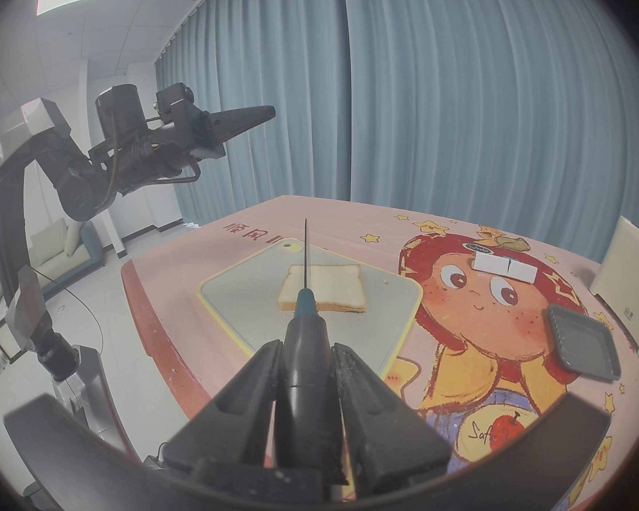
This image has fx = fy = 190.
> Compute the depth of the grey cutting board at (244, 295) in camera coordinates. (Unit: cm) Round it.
23 cm
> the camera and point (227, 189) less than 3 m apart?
yes
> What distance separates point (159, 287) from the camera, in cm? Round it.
24 cm
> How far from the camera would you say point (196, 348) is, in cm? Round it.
16 cm
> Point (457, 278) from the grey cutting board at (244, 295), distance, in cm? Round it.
30 cm
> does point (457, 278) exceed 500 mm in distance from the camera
no
